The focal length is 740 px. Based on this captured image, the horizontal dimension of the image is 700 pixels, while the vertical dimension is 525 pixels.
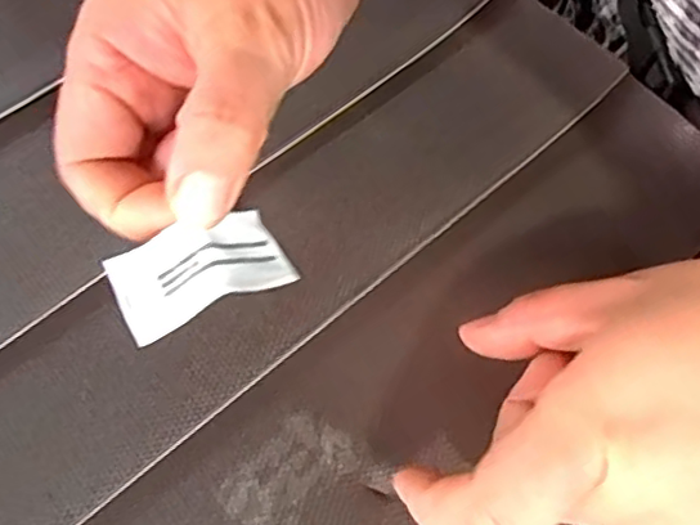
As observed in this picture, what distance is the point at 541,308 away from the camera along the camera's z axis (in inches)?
9.48

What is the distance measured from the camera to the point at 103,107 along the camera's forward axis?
20.3 cm

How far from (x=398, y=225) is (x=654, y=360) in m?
0.129

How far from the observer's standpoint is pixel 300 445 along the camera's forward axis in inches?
10.18

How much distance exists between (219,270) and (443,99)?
169 millimetres

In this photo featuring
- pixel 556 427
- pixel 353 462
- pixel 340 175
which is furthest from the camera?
pixel 340 175

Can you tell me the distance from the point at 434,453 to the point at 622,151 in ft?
0.518

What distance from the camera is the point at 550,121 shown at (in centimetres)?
32.7

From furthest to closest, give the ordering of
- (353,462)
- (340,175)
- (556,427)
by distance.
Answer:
(340,175), (353,462), (556,427)

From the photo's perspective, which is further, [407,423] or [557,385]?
[407,423]

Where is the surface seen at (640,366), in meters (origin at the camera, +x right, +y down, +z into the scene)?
(0.073, 0.026, 0.191)

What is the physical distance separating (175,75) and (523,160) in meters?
0.165

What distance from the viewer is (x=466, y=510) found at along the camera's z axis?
191 mm

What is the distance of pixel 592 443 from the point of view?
18.5 centimetres

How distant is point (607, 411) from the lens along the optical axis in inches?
7.37

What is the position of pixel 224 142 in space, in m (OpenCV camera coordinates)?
(-0.032, -0.031, 0.187)

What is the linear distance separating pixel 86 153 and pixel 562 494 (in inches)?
6.10

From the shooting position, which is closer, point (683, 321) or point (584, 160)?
point (683, 321)

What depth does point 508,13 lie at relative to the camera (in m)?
0.347

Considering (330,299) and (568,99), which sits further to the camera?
(568,99)

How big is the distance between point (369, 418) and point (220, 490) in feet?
0.189

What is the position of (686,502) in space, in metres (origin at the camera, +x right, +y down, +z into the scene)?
(0.083, 0.059, 0.187)

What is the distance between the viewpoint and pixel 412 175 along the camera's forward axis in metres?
0.312
